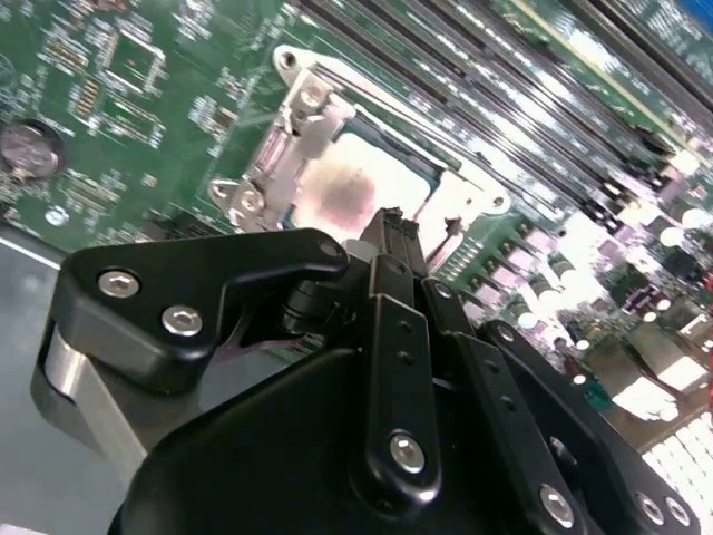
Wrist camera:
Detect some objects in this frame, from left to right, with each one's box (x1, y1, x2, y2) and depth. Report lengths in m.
- green motherboard: [0, 0, 713, 321], 0.158 m
- metal CPU socket: [208, 47, 509, 255], 0.160 m
- black RAM slot: [299, 0, 587, 205], 0.141 m
- black RAM slot: [355, 0, 602, 187], 0.164 m
- black RAM slot: [409, 0, 641, 160], 0.143 m
- black RAM slot: [567, 0, 713, 136], 0.152 m
- black RAM slot: [589, 0, 713, 110], 0.144 m

